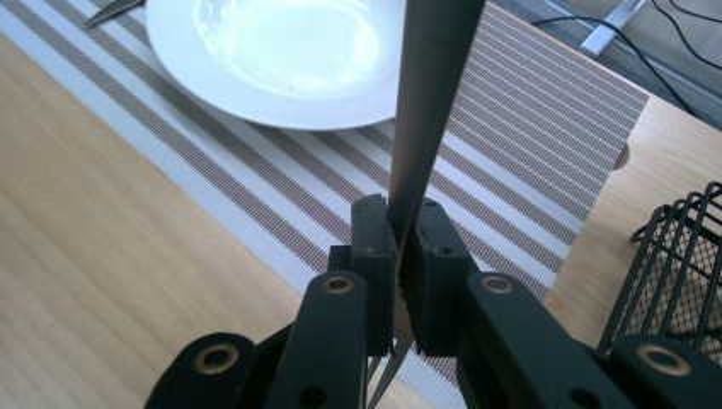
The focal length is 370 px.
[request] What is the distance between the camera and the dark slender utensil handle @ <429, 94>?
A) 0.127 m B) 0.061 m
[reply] B
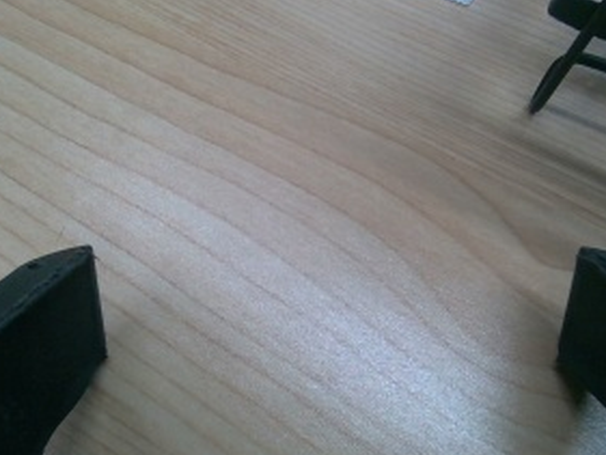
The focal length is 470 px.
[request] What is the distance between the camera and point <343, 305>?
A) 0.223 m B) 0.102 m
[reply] B
